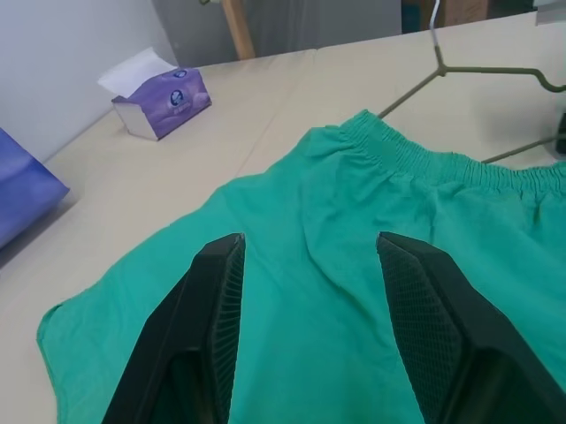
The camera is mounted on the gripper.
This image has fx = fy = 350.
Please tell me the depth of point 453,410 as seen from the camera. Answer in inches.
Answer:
Depth: 2.5 in.
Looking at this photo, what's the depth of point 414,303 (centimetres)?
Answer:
I'd say 7.8 cm.
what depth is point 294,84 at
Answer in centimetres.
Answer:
55.8 cm from the camera.
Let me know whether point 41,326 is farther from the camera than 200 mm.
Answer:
yep
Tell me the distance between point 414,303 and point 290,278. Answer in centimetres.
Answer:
16.9 cm
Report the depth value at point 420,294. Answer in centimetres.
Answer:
The depth is 7.5 cm.
